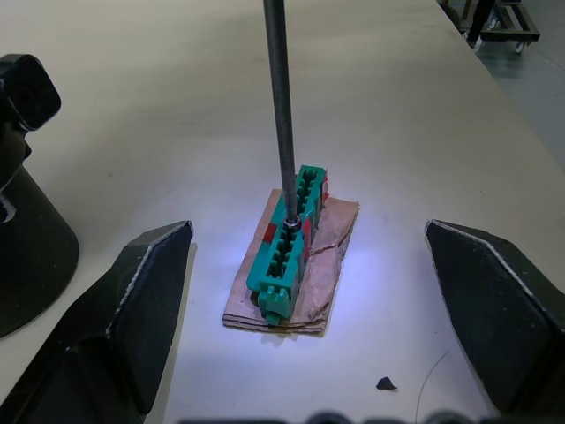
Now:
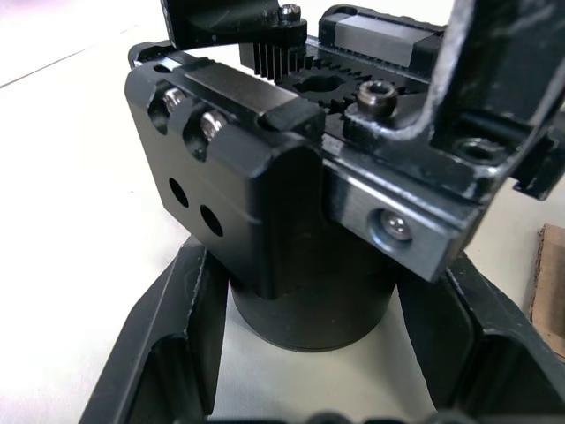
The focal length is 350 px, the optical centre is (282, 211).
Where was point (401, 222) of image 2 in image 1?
out of view
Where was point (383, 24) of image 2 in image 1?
out of view
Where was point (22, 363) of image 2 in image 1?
out of view
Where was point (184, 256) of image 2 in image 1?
on the gripper
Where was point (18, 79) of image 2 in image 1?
out of view
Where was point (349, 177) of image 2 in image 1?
out of view
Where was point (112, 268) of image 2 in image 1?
out of view
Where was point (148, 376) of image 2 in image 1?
on the gripper
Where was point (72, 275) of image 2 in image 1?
out of view
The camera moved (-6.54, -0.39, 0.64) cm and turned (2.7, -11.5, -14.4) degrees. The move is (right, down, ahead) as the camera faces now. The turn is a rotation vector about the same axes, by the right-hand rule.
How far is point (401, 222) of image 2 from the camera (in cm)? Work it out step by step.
Match in image 1: out of view, so can't triangulate
Estimated depth: about 4.9 cm
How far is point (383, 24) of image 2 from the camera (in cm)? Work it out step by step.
Match in image 1: out of view, so can't triangulate
Estimated depth: about 7.1 cm
